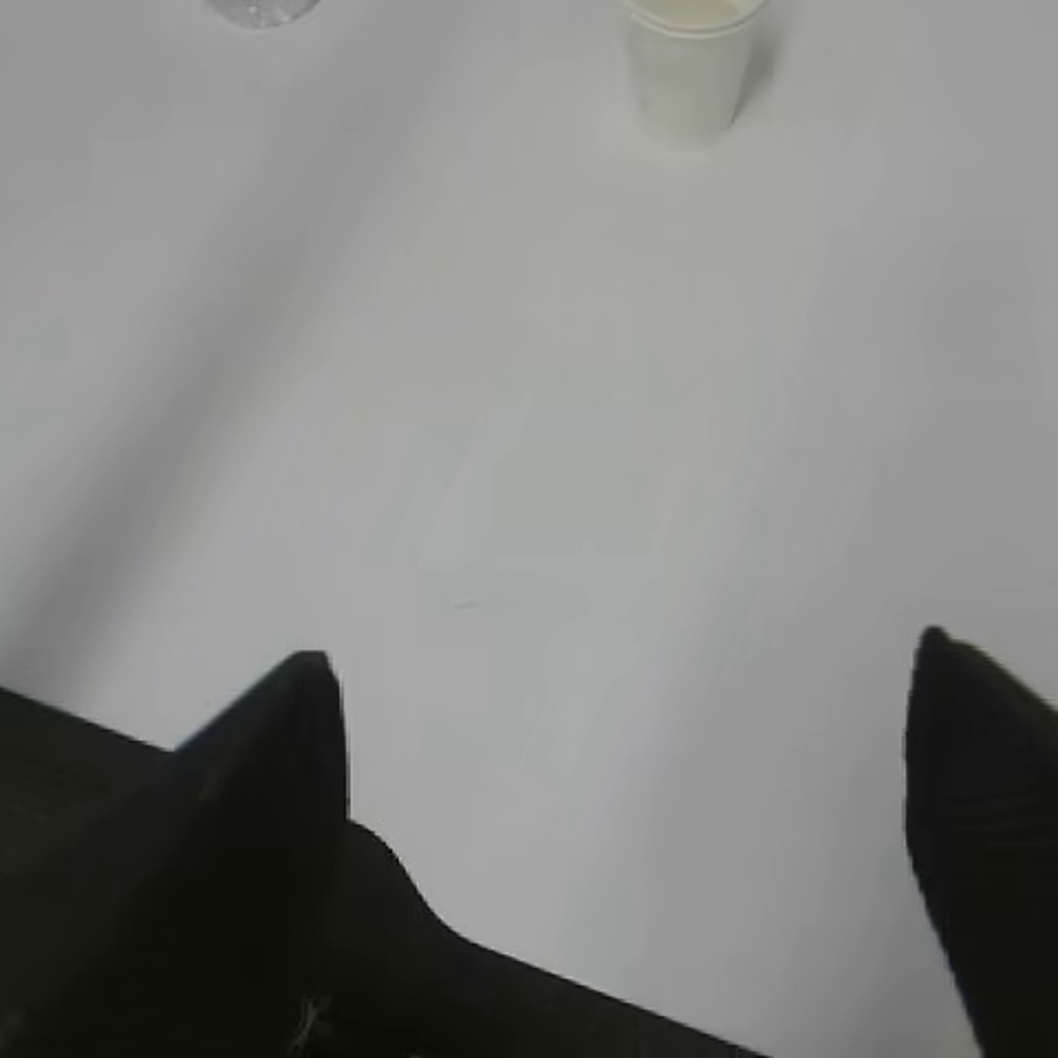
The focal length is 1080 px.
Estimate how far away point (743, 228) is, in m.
0.563
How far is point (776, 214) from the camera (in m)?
0.567
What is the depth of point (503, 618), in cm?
46.8
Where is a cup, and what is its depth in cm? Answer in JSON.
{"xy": [691, 60], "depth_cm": 53.0}
